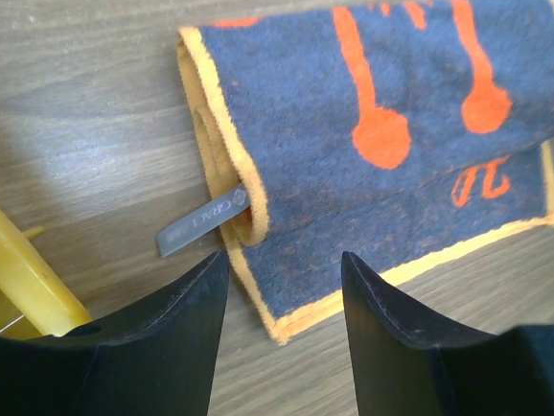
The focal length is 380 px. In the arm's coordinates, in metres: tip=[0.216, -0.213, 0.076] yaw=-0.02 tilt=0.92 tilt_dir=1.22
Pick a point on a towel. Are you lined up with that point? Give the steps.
Towel: pixel (381, 130)
Where the gripper would land if it went straight down: (247, 248)
Gap right in the image ≈ 0.074 m
Gap up in the image ≈ 0.064 m
Image right, in the arm's axes = (cos(yaw), sin(yaw)) = (cos(-0.02), sin(-0.02)) = (1.000, -0.020)
Image up, in the arm's axes = (-sin(yaw), cos(yaw)) = (0.020, 1.000)
Move = gap right × image right + gap up × image up = 0.074 × (1.000, -0.020) + 0.064 × (0.020, 1.000) = (0.075, 0.063) m
Goal = tip + move = (0.216, -0.213) + (0.075, 0.063) = (0.291, -0.150) m
Length of the move = √(0.075² + 0.063²) = 0.098 m
Lined up (within 0.02 m)? 0.098 ≥ 0.02, so no
